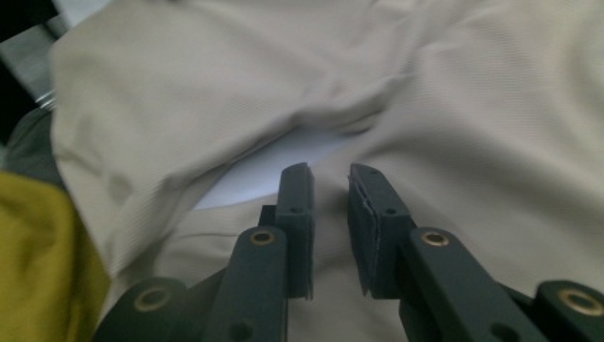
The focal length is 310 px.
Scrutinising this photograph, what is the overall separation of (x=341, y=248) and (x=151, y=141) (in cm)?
10.9

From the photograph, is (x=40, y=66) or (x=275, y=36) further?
(x=40, y=66)

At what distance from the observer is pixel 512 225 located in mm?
119

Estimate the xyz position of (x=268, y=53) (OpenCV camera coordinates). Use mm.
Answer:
(-19, -67, 176)

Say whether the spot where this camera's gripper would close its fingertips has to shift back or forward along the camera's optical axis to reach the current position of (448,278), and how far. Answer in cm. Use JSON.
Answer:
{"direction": "back", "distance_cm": 5.5}

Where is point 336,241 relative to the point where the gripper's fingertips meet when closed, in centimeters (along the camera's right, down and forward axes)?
(0.5, 2.1, 0.9)

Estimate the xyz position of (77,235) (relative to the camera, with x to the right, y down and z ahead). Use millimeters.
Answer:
(-138, 40, 189)

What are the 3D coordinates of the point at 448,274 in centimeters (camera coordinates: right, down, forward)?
(2.8, 2.0, 5.8)

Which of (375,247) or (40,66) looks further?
(40,66)

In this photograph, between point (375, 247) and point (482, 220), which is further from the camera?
point (482, 220)

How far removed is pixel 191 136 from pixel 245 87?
0.039 meters

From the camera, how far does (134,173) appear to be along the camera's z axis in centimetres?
14.3

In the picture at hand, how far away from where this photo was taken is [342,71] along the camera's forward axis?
166 mm

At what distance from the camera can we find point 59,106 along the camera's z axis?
18.1 cm

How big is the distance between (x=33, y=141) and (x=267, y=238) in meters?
0.260

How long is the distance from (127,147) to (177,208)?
46mm

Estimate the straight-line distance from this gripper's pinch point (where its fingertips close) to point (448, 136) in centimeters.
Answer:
5.4

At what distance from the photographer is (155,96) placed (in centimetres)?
17.2

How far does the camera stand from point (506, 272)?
11.2 cm

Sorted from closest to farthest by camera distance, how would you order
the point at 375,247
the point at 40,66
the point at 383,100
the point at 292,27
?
1. the point at 375,247
2. the point at 383,100
3. the point at 292,27
4. the point at 40,66

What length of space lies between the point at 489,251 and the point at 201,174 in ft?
0.409

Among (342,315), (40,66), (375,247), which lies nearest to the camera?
(375,247)

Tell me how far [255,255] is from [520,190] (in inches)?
4.26

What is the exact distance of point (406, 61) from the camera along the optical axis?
16.4 cm

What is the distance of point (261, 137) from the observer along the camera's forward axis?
0.146 meters

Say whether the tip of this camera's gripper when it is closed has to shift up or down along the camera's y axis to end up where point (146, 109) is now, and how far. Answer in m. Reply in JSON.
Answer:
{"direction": "up", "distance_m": 0.040}

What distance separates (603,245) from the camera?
0.106 metres
